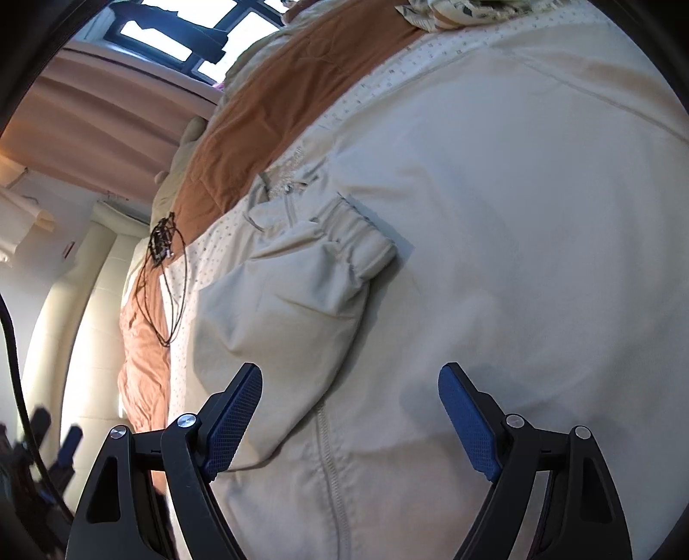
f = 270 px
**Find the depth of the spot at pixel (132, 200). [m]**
Around 1.125 m.

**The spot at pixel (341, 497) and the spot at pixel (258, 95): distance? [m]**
roughly 0.652 m

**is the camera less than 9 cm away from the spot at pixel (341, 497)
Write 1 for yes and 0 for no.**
0

